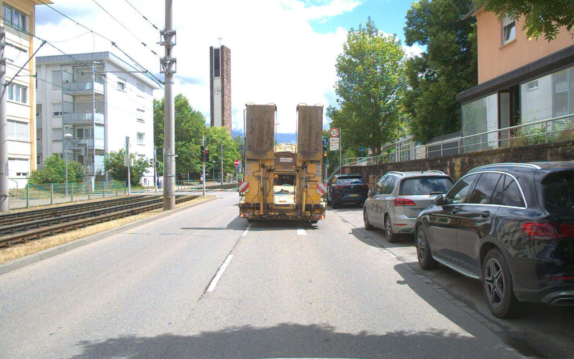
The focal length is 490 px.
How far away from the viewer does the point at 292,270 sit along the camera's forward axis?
26.7ft

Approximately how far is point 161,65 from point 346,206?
1075cm

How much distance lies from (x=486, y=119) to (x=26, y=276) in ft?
57.5

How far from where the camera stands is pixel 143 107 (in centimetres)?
6109

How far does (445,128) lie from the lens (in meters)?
25.3

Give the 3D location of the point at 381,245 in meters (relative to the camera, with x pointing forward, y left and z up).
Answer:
(11.23, -2.14, -1.42)

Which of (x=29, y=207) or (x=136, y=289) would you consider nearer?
(x=136, y=289)

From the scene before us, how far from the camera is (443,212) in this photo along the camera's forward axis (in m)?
7.49

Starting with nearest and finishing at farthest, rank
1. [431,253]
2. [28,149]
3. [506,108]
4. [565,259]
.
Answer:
[565,259] → [431,253] → [506,108] → [28,149]

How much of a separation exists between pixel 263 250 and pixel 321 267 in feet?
7.09

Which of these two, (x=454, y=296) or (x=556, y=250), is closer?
(x=556, y=250)

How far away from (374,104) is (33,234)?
937 inches

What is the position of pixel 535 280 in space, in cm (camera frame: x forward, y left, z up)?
(484, -244, -95)

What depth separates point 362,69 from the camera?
3222 cm

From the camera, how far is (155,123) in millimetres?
72391

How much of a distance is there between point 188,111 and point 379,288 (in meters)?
70.0

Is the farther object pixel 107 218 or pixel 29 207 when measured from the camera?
pixel 29 207

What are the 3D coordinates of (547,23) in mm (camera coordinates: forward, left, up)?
(5126, -2711, 1551)

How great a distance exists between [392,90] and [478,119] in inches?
585

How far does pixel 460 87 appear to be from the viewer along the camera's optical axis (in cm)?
2391

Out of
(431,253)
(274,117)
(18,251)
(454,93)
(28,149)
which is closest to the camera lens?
(431,253)

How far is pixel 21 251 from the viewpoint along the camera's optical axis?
33.8 ft

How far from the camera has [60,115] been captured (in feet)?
181
